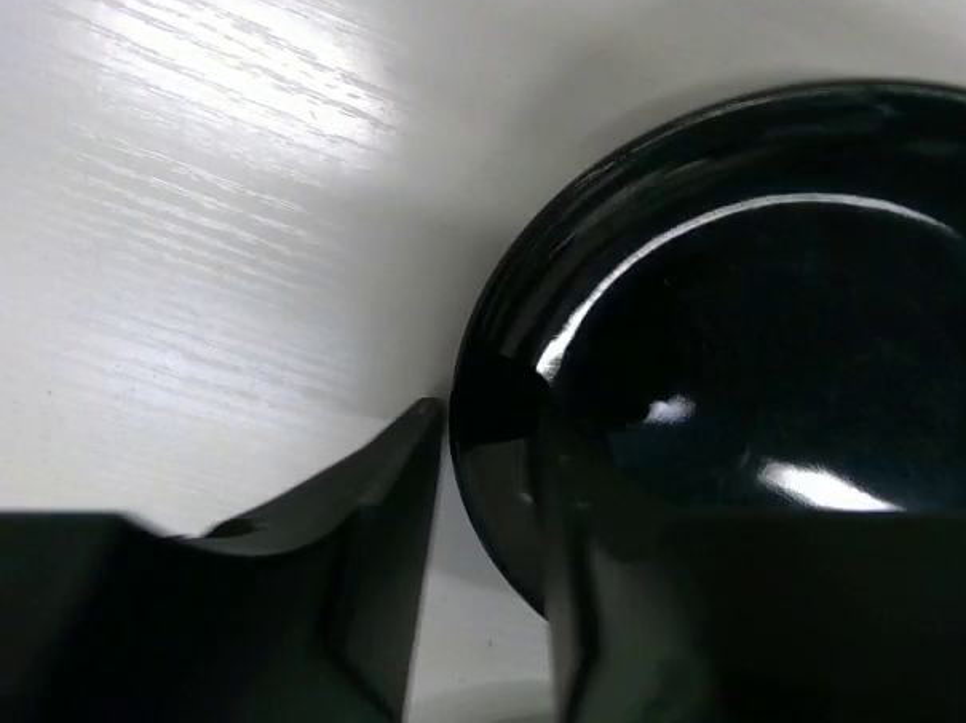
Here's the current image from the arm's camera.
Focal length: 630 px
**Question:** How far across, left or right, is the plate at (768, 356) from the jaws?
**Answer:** Right 6.6cm

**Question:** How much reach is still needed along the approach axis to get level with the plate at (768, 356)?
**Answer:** 1.0cm

